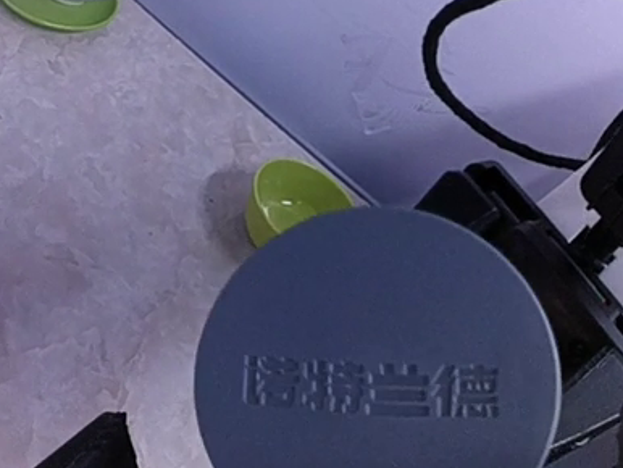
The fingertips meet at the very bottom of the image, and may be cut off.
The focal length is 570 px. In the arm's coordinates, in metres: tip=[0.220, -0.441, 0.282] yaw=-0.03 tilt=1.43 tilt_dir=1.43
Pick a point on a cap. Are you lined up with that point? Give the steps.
Cap: at (376, 381)
Where the gripper would land if it went straight down: (376, 446)
Error right in the picture ≈ -0.019 m
Error up in the picture ≈ -0.007 m (measured in the arm's xy plane; from this camera angle, the point appears above the landing spot)
Picture right, in the arm's axes = (cos(yaw), sin(yaw)) = (cos(-0.03), sin(-0.03)) = (1.000, -0.030)
Picture up, in the arm's axes = (-sin(yaw), cos(yaw)) = (0.030, 1.000)
Move = error right * picture right + error up * picture up = -0.019 * (1.000, -0.030) + (-0.007) * (0.030, 1.000) = (-0.019, -0.006) m
Target = tip + move = (0.220, -0.441) + (-0.019, -0.006) = (0.201, -0.447) m
Distance to move = sqrt((-0.019)^2 + (-0.006)^2) = 0.01992 m
Lined up (within 0.02 m)? 0.01992 < 0.02, so yes
